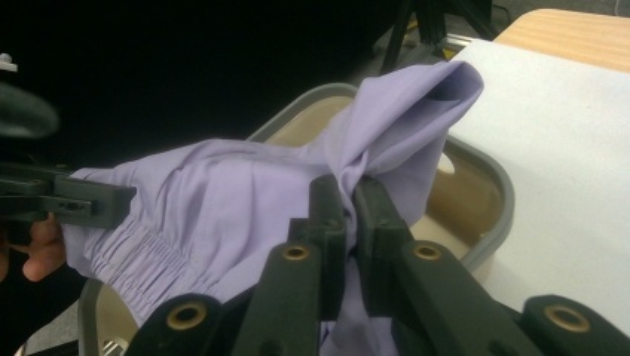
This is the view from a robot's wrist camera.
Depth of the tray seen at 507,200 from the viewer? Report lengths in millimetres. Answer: 161
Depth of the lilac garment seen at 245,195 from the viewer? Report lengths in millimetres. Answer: 155
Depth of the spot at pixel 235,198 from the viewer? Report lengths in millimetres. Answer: 159
